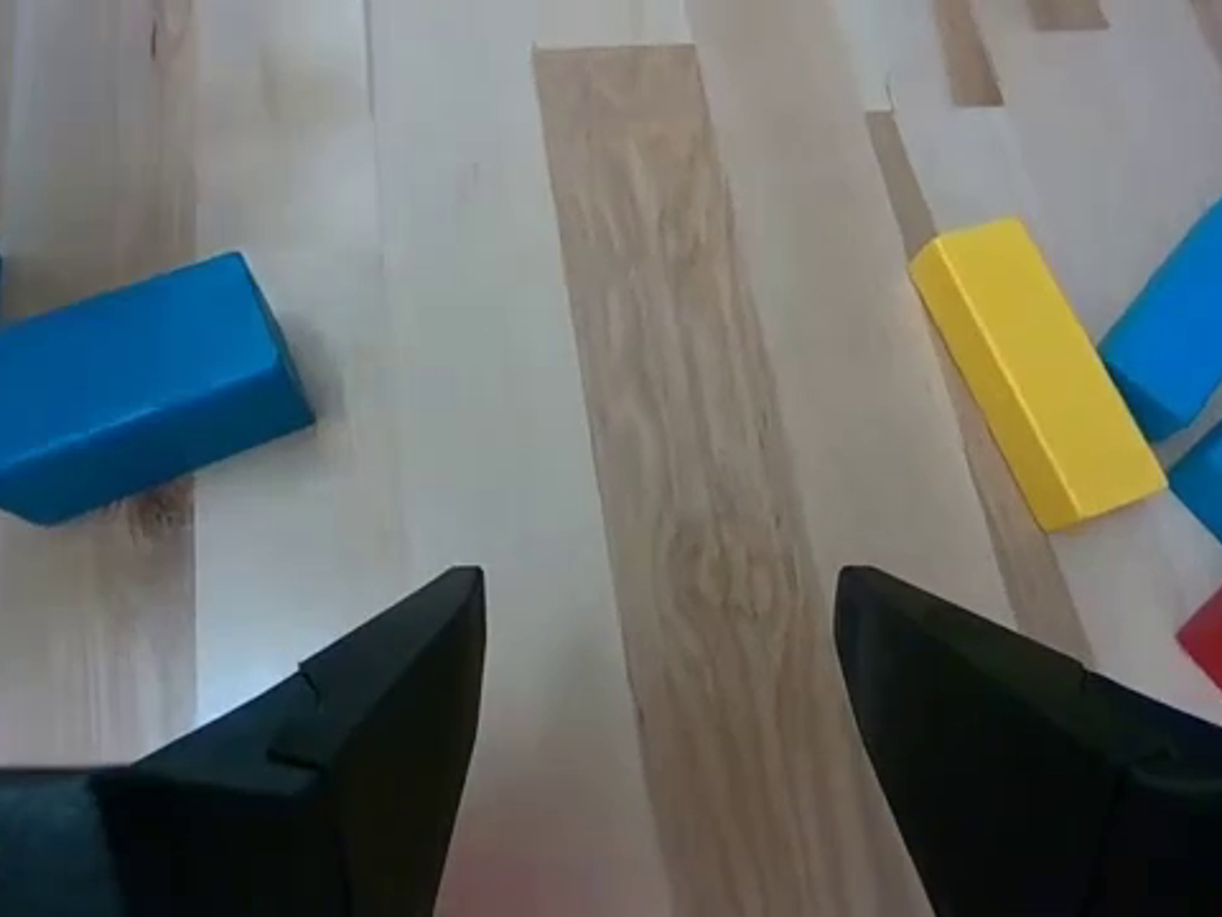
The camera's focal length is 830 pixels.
Measure the yellow block located at (1067, 434) for me, longest side. Give it in cm.
Answer:
approx. 7.3cm
For my lab report, what is the width of the yellow block located at (1067, 434)? Give it in cm.
Answer:
approx. 2.9cm
